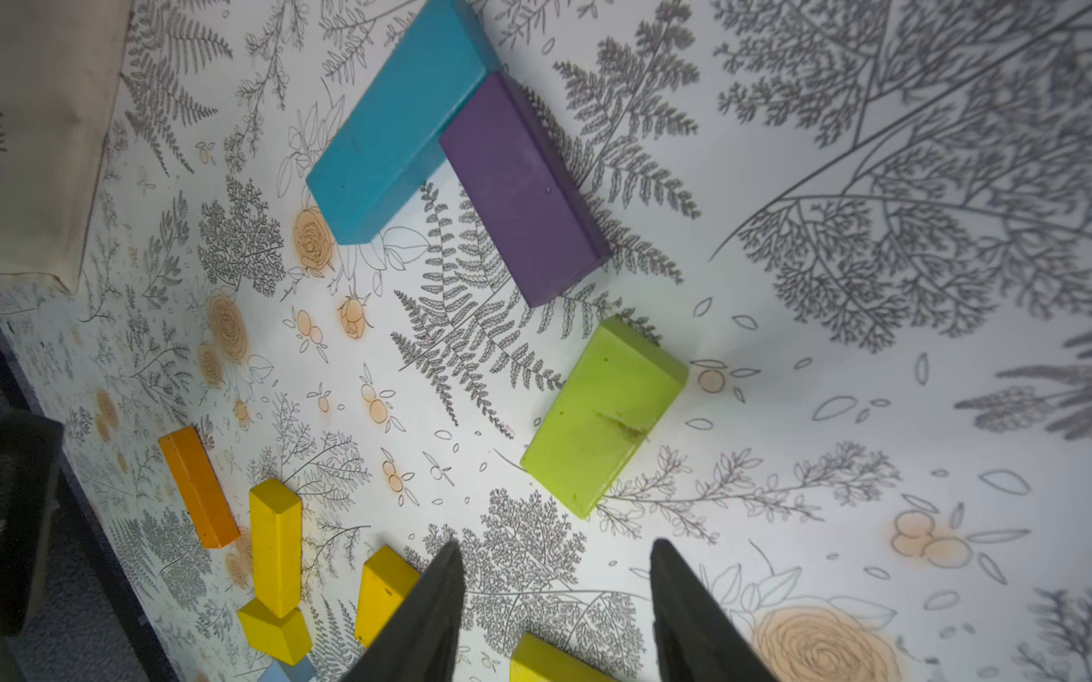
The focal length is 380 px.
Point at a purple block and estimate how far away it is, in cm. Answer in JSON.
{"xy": [519, 189], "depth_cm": 11.5}
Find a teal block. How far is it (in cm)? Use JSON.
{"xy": [401, 129], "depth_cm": 13.0}
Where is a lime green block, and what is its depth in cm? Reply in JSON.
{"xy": [603, 414], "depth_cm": 12.2}
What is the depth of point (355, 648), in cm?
25.4
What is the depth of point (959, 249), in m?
0.09
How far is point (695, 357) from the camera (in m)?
0.12
